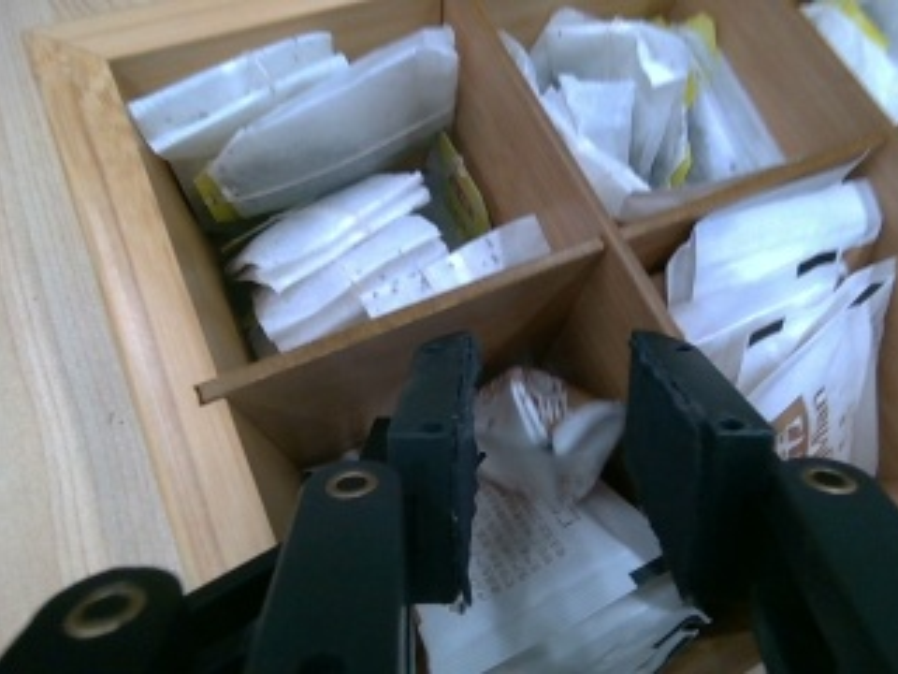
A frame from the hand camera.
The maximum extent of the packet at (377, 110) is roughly 60 mm.
